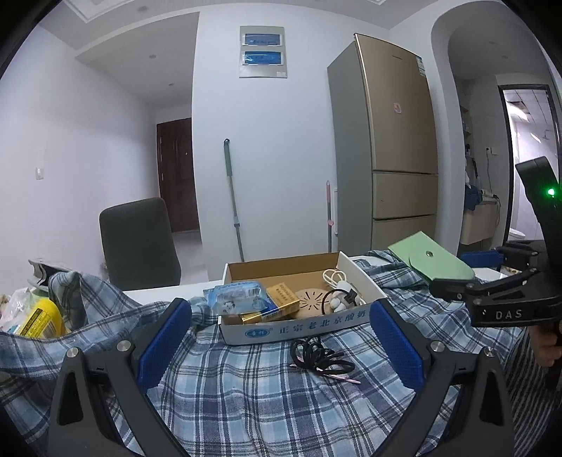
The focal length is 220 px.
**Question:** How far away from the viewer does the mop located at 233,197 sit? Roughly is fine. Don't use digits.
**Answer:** one hundred thirty-four centimetres

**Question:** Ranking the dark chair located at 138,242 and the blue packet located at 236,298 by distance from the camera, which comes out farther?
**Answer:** the dark chair

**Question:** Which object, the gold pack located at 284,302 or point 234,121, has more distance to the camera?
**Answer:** point 234,121

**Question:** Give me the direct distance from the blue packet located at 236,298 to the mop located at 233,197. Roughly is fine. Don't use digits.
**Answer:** one hundred fifteen centimetres

